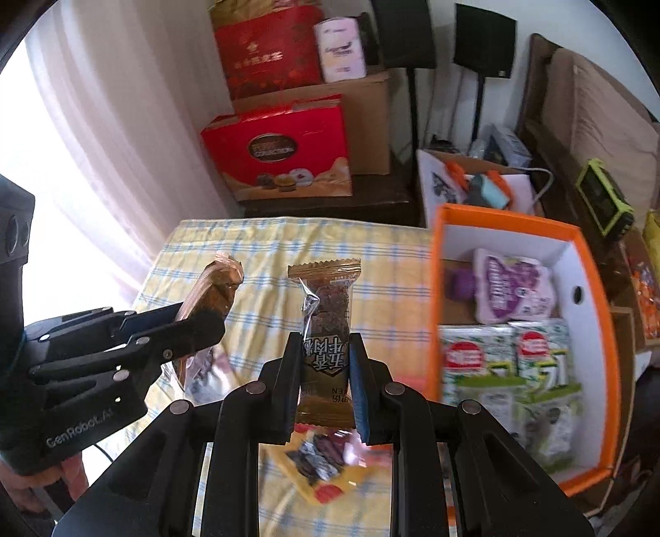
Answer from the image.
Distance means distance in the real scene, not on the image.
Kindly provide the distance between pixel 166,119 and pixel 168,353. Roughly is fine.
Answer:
about 43 cm
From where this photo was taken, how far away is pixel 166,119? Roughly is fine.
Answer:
about 32 cm
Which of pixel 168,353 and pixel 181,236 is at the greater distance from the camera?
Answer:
pixel 181,236
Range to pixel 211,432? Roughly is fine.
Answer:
about 6 cm
